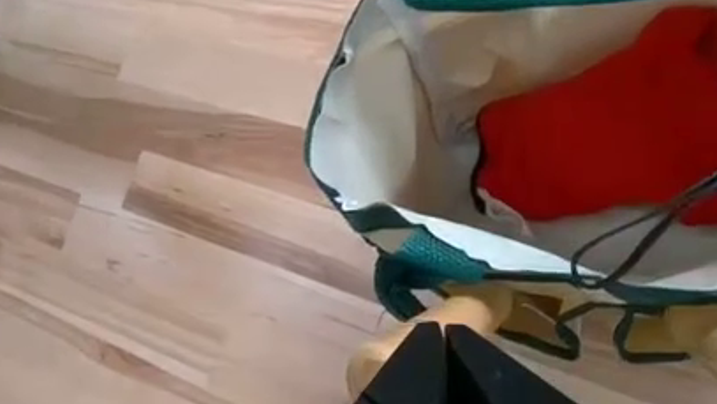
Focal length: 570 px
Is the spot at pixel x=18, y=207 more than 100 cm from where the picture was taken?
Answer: No
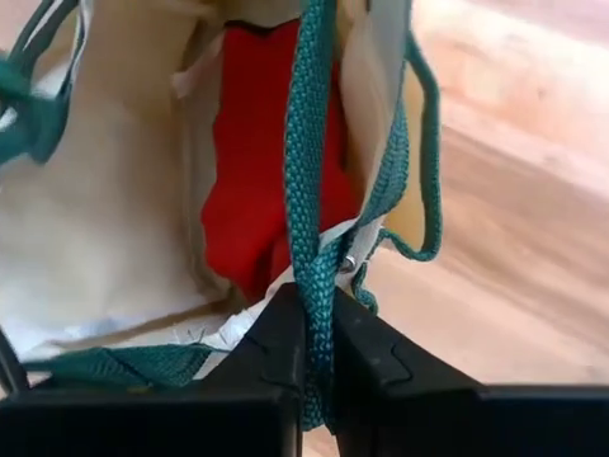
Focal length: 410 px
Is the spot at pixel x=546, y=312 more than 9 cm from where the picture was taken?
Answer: Yes
